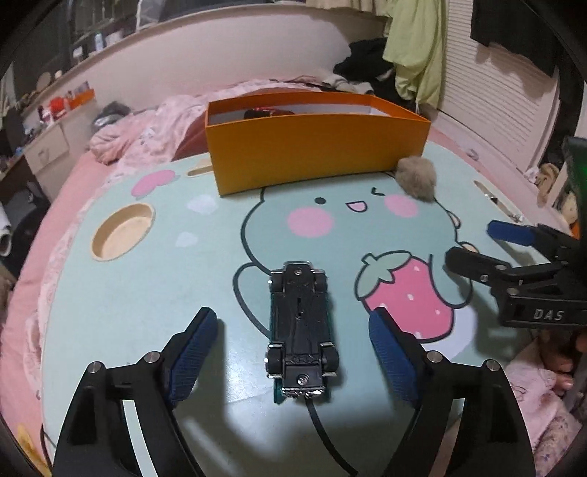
I'd like the distance from the camera to the spot at (167, 133). I need it in cm. No need to be exact. -> 52
Estimate depth: the spot at (431, 202). I need it in cm. No need to be exact. -> 20
Tell me the distance between the camera and the spot at (295, 219). I need it in cm. No need to be exact. -> 17
